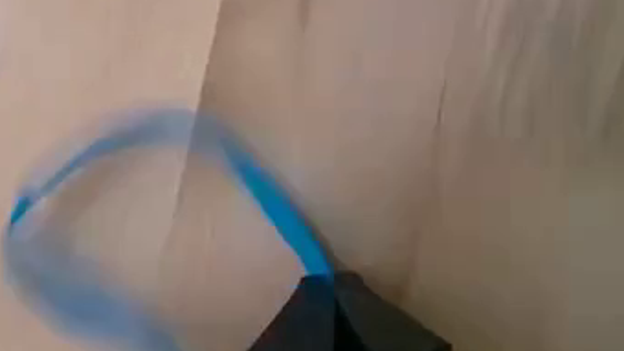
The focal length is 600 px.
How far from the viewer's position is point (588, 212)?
9.9 cm

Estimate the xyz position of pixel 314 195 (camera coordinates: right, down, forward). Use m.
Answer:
(0.000, 0.004, 0.105)

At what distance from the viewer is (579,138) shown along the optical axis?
10.0 centimetres

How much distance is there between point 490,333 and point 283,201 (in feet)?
0.137

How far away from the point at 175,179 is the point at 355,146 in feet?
0.110

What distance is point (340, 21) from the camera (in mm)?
106

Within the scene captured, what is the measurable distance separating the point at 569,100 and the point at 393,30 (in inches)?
1.23

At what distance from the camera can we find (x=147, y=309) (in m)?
0.109

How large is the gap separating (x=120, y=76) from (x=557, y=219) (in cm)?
8.2

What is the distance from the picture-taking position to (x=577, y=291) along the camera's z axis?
0.323ft

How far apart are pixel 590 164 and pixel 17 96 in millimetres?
105

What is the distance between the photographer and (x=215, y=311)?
107mm

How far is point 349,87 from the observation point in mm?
105

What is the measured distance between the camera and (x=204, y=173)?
0.355ft

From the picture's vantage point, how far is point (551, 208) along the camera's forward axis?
0.100 m

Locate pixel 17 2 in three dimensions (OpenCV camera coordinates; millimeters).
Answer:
(-58, -34, 115)

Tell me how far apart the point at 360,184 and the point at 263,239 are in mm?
20

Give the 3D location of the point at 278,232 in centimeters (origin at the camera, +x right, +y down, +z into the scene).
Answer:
(-0.6, 1.0, 10.6)
